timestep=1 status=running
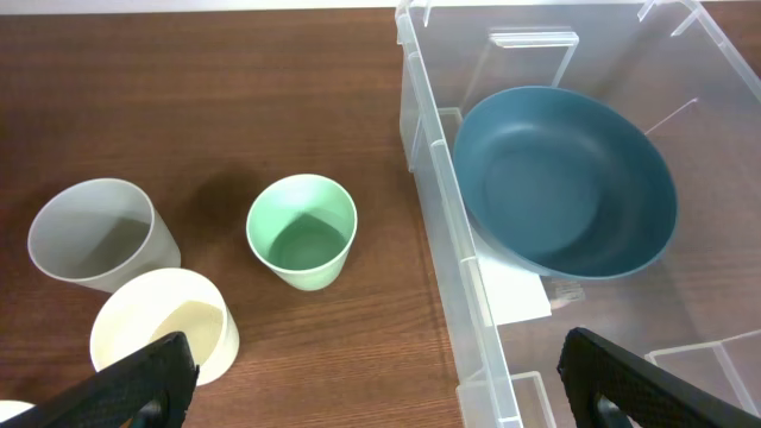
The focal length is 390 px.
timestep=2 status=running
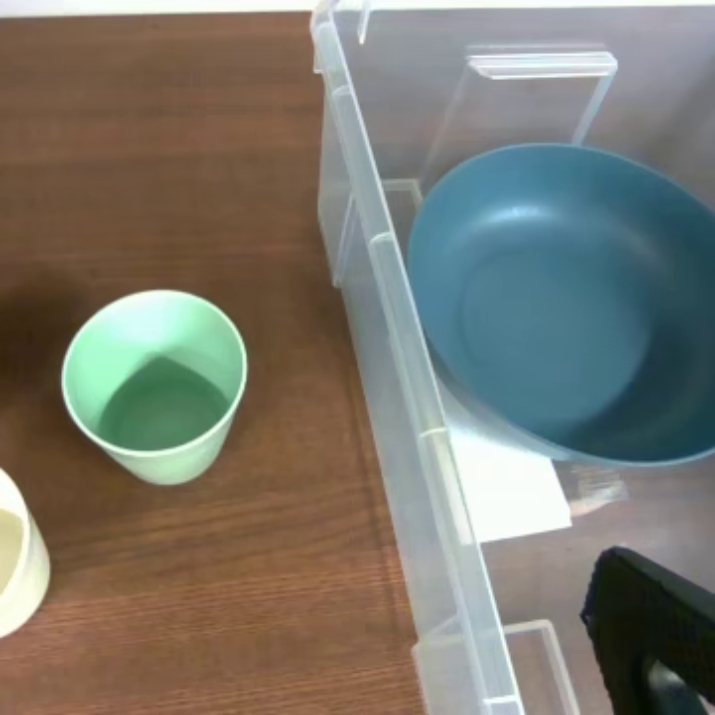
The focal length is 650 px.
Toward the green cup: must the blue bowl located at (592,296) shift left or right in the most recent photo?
left
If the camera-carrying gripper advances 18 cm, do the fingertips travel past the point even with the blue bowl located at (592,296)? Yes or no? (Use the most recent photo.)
no
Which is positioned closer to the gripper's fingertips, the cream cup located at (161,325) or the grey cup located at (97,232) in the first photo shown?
cream cup
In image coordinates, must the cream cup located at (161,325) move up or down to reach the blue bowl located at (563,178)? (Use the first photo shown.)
up
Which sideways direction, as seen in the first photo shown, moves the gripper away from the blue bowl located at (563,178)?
left
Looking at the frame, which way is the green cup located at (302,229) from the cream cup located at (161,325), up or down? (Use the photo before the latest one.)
up
